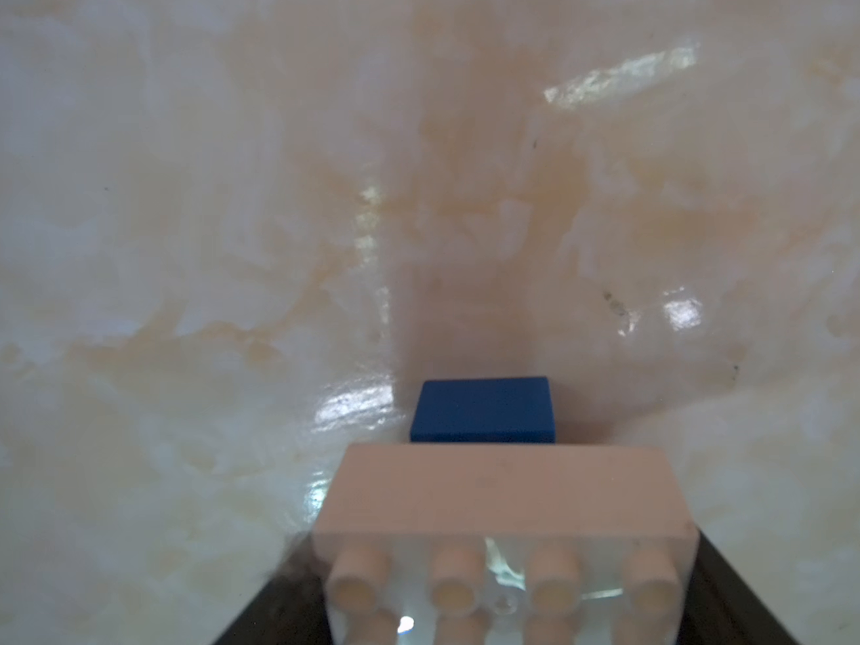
forward gap from the fingertips along the gripper's axis to the dark blue brick at pixel (483, 410):
1.6 cm
pre-approach gripper alignment for the white brick at pixel (508, 526):
0.2 cm right / 2.5 cm up
the dark blue brick at pixel (483, 410) lateral offset from jaws:
0.3 cm left
up/down move to align with the dark blue brick at pixel (483, 410) (tool frame):
1.9 cm up
